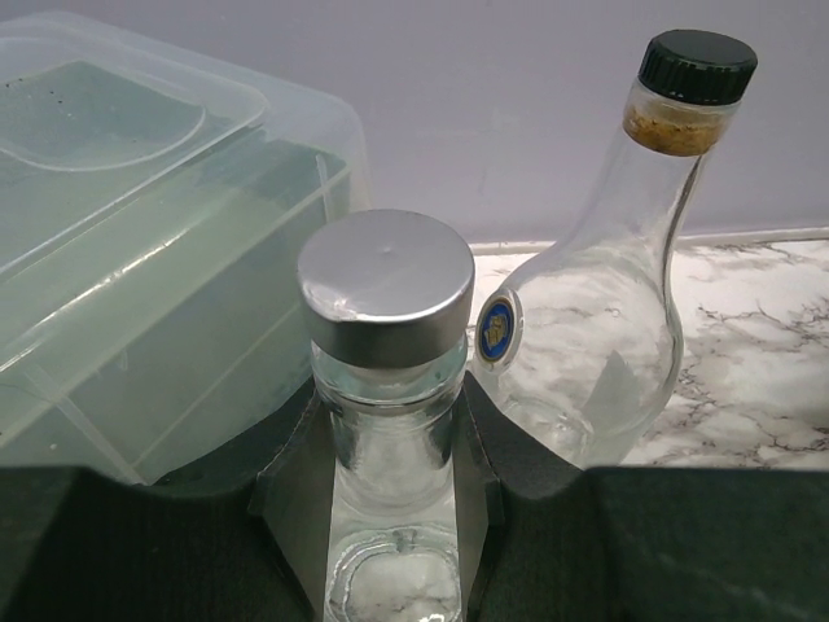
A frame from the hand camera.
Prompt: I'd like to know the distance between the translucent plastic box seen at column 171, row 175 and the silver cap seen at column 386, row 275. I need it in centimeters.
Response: 11.2 cm

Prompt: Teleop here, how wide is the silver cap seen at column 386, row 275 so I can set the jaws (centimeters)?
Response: 3.0 cm

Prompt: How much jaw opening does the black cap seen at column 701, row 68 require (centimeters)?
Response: 2.7 cm

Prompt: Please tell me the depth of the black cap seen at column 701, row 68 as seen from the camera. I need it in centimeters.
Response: 13.0 cm

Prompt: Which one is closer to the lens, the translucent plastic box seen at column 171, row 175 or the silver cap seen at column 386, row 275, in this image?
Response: the silver cap

